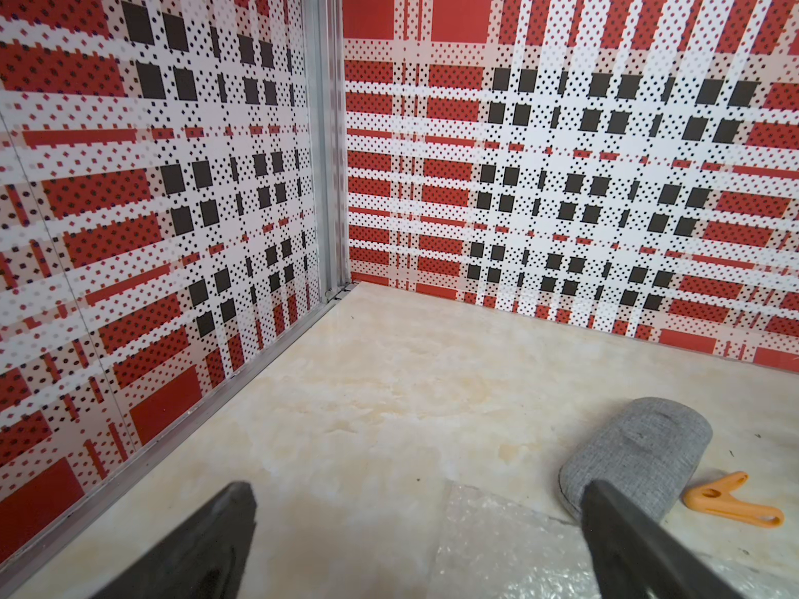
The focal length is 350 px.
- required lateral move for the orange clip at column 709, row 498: right
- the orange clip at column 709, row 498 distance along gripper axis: 10 cm
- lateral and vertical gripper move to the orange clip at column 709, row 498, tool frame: right: 21 cm, down: 14 cm
